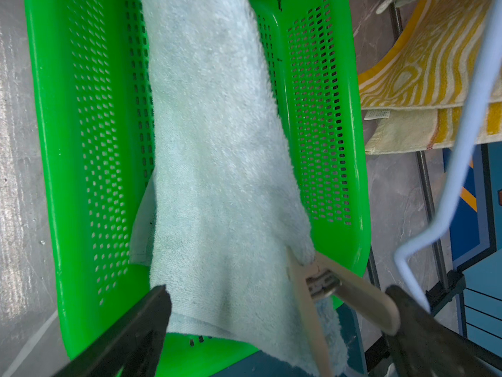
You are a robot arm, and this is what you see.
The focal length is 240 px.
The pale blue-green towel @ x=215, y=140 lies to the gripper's left.
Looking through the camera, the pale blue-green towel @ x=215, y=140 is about 13.1 centimetres away.
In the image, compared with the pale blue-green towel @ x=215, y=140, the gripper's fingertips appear lower.
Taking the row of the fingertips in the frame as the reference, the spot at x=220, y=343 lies below it.
